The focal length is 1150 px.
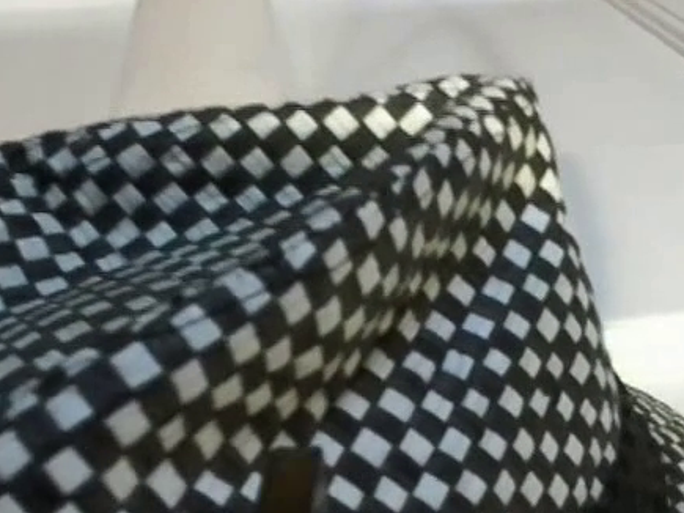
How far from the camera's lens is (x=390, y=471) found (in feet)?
0.77

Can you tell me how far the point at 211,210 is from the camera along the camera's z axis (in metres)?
0.27

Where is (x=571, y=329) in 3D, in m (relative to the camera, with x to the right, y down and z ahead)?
(0.055, 0.017, 0.272)

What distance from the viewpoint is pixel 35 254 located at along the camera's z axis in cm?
26.5

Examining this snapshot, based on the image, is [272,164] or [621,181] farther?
[621,181]

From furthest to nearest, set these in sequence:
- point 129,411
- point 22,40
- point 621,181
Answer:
point 22,40 → point 621,181 → point 129,411

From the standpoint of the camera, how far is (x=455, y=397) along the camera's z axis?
0.806 ft

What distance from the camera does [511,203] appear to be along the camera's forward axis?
10.59 inches

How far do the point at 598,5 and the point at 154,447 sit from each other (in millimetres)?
836

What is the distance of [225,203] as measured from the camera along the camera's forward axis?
10.60 inches

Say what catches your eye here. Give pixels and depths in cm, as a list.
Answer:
- hat (159,373): 20.1 cm

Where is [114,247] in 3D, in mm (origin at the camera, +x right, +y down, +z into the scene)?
(-52, -2, 270)

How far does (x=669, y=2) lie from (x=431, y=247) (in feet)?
2.37

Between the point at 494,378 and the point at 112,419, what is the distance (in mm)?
92

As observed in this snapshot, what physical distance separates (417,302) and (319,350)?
1.23 inches

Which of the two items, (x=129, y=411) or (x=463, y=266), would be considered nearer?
(x=129, y=411)

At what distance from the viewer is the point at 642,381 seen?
0.43 metres

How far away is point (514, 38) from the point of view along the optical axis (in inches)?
34.59
